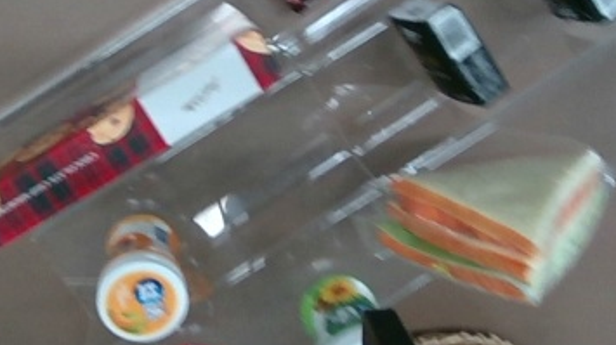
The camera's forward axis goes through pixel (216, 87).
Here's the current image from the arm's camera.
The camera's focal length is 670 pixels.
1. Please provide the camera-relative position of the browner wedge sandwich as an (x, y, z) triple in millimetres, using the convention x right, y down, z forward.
(146, 69, 346)
